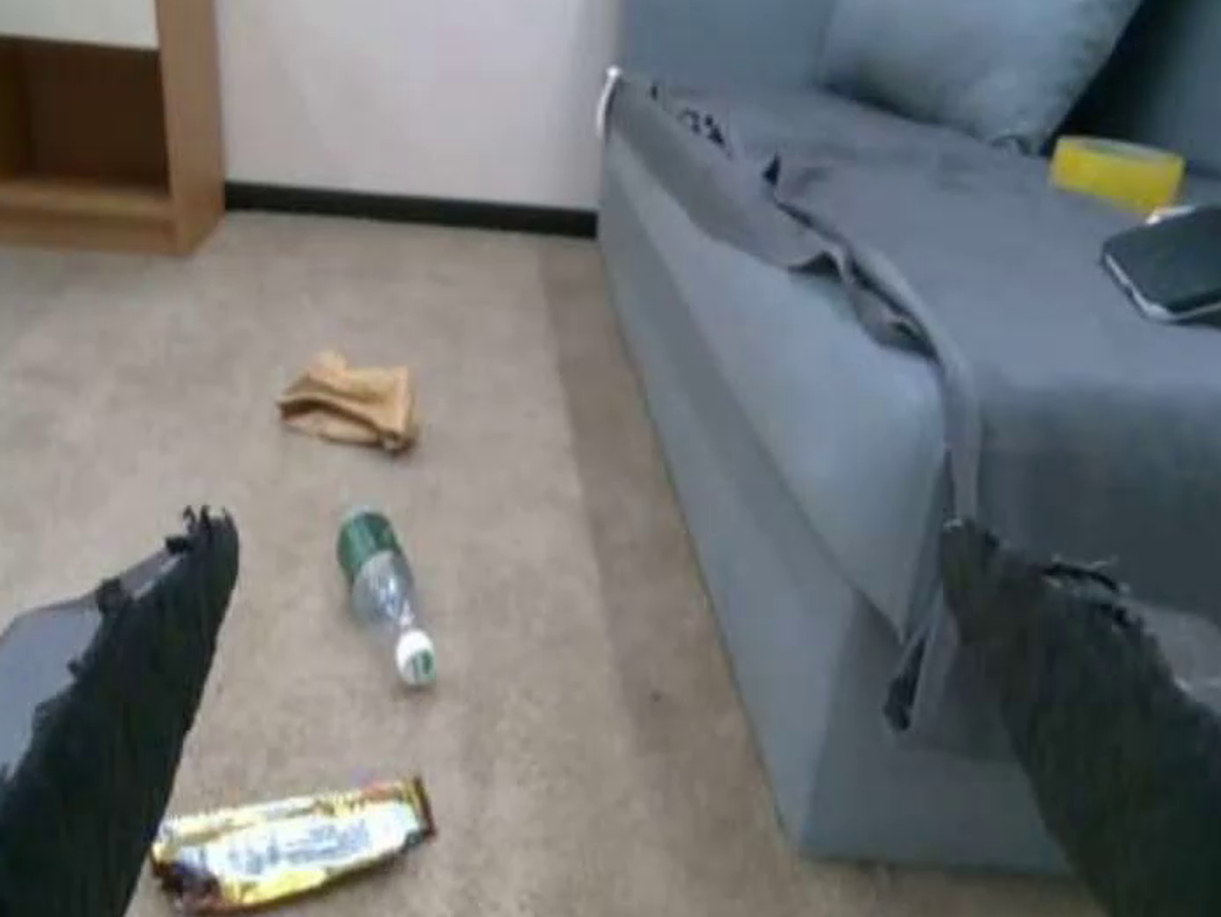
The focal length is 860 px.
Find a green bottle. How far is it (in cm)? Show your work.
Pixel: (382, 592)
Endpoints: (353, 609), (415, 591)
Apparent size = √((415 - 353)² + (609 - 591)²) = 65 px
Real size ≈ 5.9 cm
Distance = focal length · real size / apparent size = 860 · 5.9 / 65 = 78.1 cm
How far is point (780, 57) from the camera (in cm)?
164.4
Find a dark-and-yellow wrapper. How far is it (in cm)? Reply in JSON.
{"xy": [287, 840], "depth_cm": 59.6}
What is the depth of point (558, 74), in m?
1.821
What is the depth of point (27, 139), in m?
1.730
